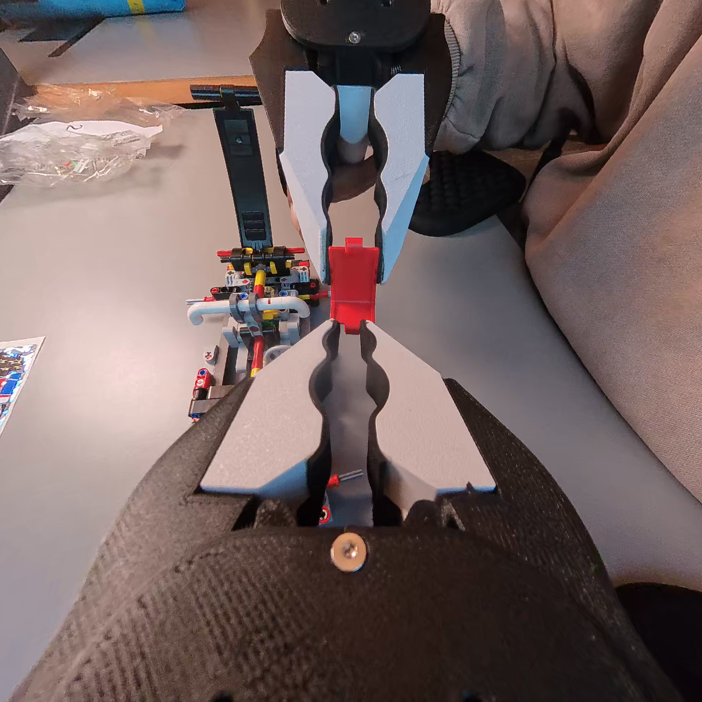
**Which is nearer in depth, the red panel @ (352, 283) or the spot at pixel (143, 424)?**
The nearer one is the red panel @ (352, 283).

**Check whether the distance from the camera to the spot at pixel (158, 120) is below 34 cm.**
no

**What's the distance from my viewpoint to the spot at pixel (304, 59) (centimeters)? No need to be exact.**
The spot at pixel (304, 59) sits about 14 cm away.

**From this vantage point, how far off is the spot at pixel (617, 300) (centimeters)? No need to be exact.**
Somewhere near 20 cm.

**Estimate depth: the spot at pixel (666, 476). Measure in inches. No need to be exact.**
That's 8 in.

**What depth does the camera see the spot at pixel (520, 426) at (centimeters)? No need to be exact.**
Roughly 21 cm from the viewpoint.

